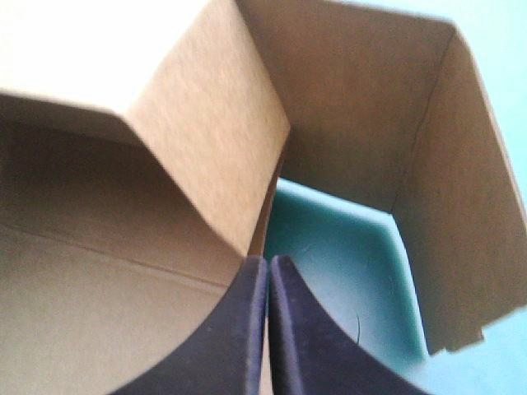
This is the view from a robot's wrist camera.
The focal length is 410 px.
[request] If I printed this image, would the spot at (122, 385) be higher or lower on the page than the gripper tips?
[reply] Lower.
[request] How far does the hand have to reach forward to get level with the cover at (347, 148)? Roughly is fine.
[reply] 16 cm.
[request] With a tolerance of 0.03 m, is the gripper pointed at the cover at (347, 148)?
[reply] No.
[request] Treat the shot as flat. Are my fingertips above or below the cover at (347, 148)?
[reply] Below.
